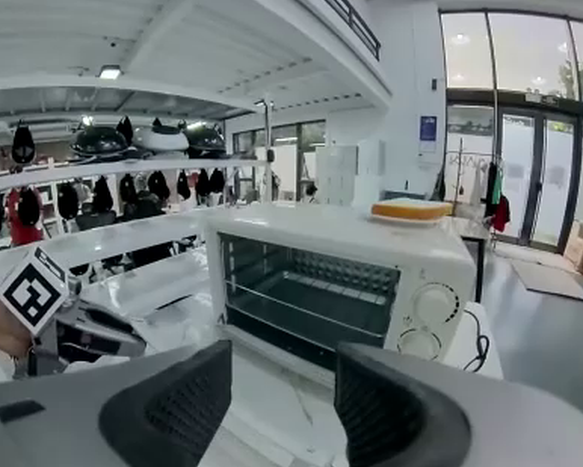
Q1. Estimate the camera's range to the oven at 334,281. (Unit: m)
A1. I'd say 0.556m.

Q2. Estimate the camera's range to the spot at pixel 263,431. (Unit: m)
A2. I'd say 0.270m.

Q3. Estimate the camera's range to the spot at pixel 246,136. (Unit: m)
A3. I'd say 5.628m.

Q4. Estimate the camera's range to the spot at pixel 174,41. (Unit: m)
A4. I'd say 1.863m.

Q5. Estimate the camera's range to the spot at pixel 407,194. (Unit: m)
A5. I'd say 3.933m.

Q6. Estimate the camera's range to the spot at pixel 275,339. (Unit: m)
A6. I'd say 0.415m.

